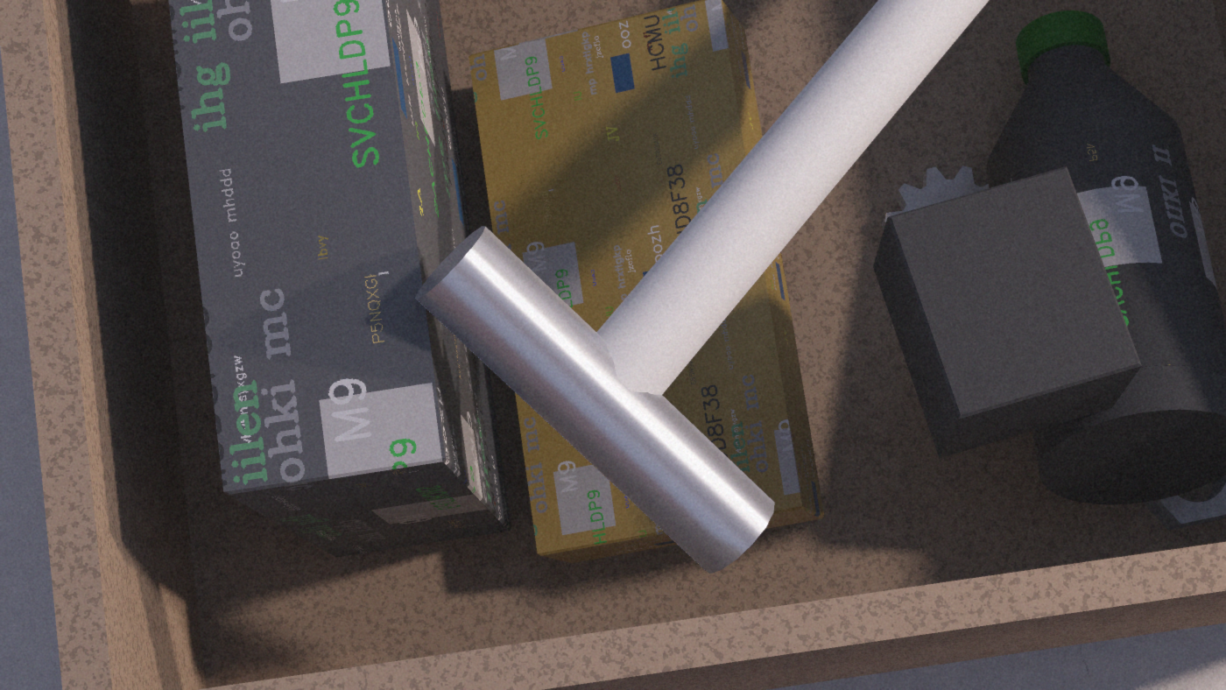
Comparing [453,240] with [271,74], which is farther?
[453,240]

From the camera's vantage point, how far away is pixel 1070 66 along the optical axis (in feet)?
2.551

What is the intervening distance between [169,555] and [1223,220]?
37.3 centimetres

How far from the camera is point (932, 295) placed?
0.666m

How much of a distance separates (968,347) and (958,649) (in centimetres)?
10.2

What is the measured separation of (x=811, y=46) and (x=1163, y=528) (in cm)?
20.4

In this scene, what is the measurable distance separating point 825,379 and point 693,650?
0.669ft

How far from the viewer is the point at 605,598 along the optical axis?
0.782 meters

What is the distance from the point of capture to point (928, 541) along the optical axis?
2.585 feet

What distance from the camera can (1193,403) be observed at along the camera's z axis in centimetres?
70.1

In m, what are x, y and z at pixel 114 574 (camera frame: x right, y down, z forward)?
(-0.134, 0.062, 0.635)

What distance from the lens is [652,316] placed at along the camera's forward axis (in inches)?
24.91

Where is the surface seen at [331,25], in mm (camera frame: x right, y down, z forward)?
(-77, -88, 649)

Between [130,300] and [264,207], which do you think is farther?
[130,300]

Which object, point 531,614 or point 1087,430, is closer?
point 1087,430

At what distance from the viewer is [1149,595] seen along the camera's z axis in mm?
618

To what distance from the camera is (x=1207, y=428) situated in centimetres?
71.1
